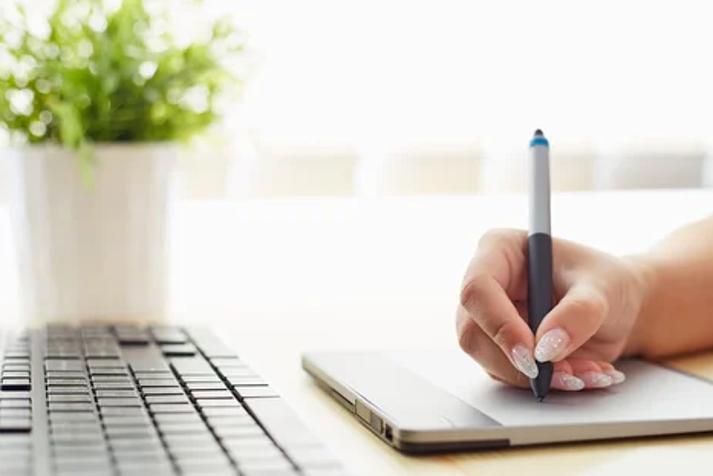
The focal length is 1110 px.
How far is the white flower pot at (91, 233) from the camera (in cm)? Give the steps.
Edges: (101, 144), (101, 319)
Actual size: about 16.0 cm
Apparent size = 319 - 144 = 175 px
Distance = focal length * actual size / apparent size = 1110 * 16.0 / 175 = 101.5 cm
